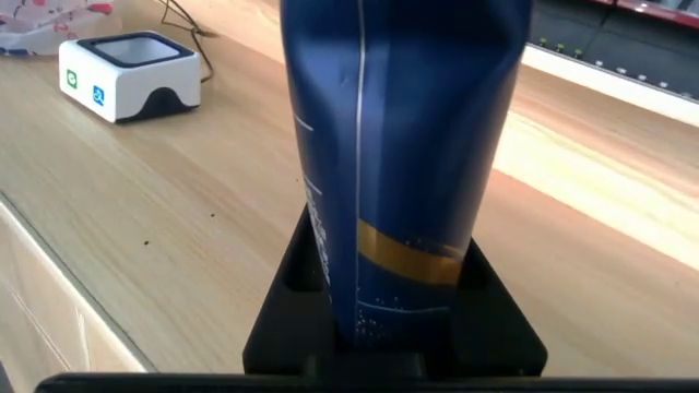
The 3D distance between the surface at x=47, y=309 and the surface at x=569, y=233 comes to 505 mm.
Seen from the camera, of the surface at x=580, y=194 and the surface at x=63, y=207 the further one is the surface at x=580, y=194.
Seen from the camera, the surface at x=569, y=233 lies at a depth of 419 mm.
The distance from the camera to the surface at x=661, y=180 is 412 mm.
The surface at x=324, y=362 is at a depth of 63 mm.
From the viewpoint of this photo, the surface at x=620, y=144 is 423 mm away.
From the viewpoint of this photo, the surface at x=47, y=309 is 262 mm away.
